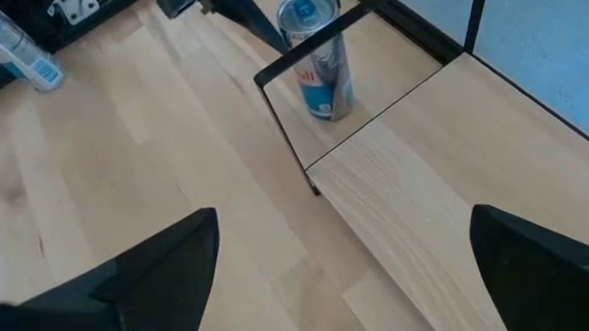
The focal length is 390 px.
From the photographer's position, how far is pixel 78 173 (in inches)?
18.70

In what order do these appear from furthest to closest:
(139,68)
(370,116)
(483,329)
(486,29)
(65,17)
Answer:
1. (486,29)
2. (65,17)
3. (139,68)
4. (370,116)
5. (483,329)

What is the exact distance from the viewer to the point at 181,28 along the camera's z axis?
0.551 meters

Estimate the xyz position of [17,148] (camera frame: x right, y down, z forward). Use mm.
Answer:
(-365, -22, 519)

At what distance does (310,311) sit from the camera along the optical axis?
0.342 metres

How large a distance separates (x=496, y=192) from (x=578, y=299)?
26.5 cm

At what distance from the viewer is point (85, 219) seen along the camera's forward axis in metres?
0.443

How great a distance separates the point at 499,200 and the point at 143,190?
36.1 cm

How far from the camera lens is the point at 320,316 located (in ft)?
1.110

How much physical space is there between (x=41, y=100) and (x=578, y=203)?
64.1cm

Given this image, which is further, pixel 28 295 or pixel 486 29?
pixel 486 29

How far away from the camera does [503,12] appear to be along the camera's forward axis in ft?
4.595

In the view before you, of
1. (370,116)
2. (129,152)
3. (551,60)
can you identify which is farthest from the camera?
(551,60)

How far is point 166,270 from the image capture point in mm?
78

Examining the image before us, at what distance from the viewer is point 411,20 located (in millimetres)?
440

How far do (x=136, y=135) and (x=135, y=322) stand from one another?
0.448m

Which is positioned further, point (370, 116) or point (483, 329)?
point (370, 116)

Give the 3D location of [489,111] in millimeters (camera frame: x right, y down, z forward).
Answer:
(172, -47, 336)

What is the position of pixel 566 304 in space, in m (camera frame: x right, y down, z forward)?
(0.049, 0.025, 0.068)

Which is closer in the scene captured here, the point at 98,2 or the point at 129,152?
the point at 129,152

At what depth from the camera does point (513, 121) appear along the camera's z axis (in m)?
0.327

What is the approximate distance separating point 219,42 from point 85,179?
0.240 metres

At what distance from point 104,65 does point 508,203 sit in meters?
0.533
